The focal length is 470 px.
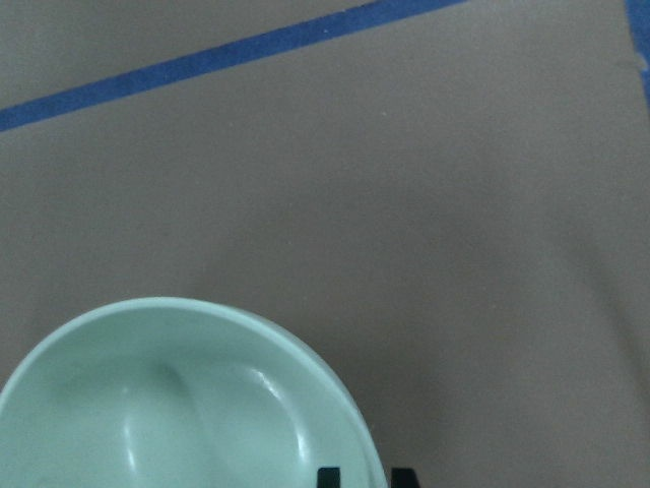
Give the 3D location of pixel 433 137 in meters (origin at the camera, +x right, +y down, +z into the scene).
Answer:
(0.042, -0.041, 0.183)

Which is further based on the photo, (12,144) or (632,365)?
(12,144)

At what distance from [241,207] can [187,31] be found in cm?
7.8

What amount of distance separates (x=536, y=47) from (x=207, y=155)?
13.6 cm

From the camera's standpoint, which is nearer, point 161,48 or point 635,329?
point 635,329

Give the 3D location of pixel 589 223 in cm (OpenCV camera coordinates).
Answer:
(9.8, -0.7, 17.5)

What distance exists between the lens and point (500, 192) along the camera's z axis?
7.07 inches

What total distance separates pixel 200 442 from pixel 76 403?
50mm

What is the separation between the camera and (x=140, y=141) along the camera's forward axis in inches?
7.94

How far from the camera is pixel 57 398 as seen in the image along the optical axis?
173 mm

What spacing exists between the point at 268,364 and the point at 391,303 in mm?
54

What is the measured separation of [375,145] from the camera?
0.186 m

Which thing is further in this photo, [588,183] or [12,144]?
[12,144]

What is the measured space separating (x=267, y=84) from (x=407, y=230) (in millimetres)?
82

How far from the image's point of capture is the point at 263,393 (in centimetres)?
18.8

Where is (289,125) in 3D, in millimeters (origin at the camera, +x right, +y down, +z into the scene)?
(-15, -48, 191)

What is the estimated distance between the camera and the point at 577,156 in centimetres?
17.5

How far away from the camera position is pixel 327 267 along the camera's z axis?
0.190 meters

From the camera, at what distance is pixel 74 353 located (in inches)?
6.65

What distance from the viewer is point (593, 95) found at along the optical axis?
0.174 metres

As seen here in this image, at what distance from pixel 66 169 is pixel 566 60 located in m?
0.210
